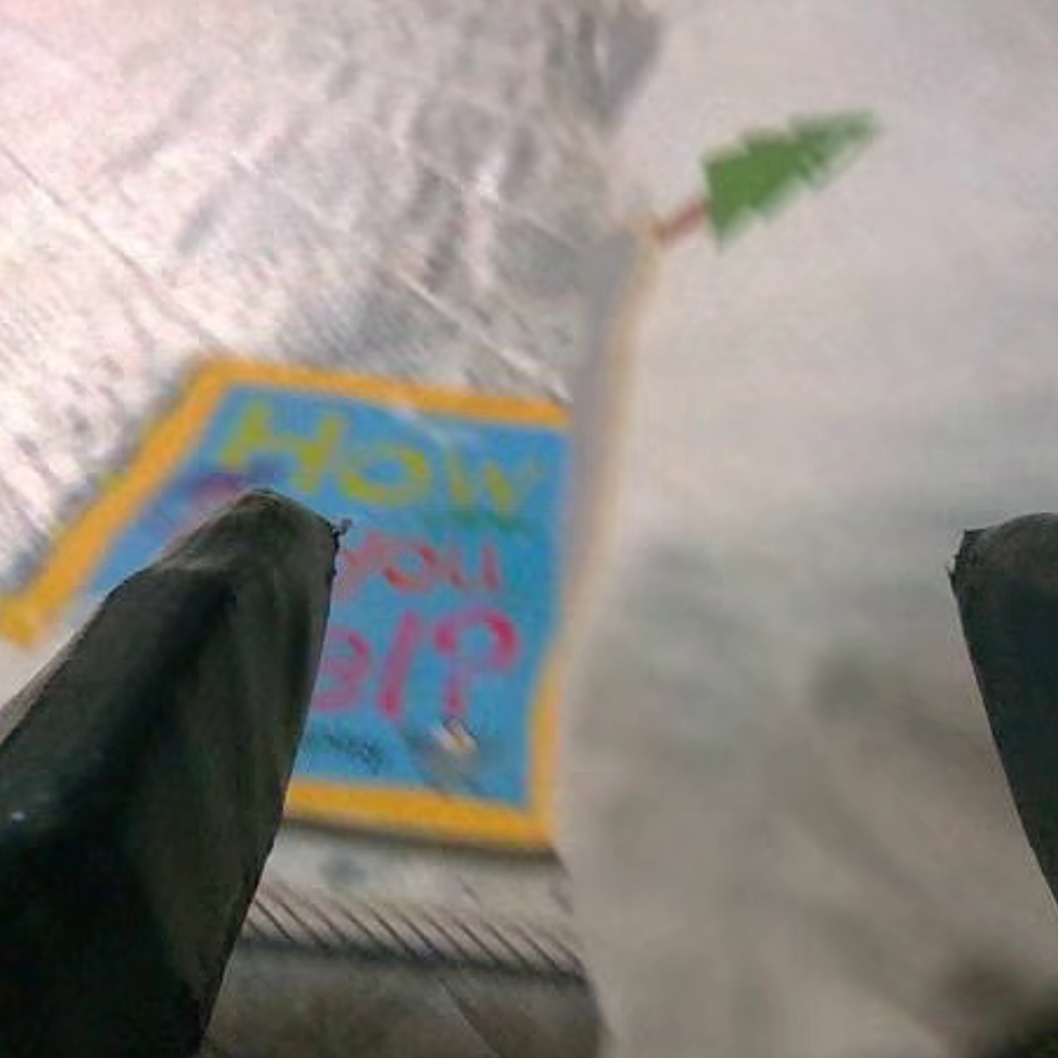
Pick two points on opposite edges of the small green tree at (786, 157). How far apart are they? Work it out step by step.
Physical size: about 4.4 cm
Edge pixels: (704, 204), (865, 113)
Size in the image = sqrt((865 - 704)^2 + (204 - 113)^2) = 185 px
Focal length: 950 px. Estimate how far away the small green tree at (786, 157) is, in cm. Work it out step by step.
Distance from the camera = focal length * physical size / size in the image = 950 * 4.4 / 185 = 22.6 cm
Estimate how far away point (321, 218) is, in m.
0.487
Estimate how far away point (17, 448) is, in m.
0.324
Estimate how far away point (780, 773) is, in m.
0.178
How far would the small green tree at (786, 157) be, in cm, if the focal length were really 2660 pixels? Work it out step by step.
Distance from the camera = focal length * physical size / size in the image = 2660 * 4.4 / 185 = 63.3 cm
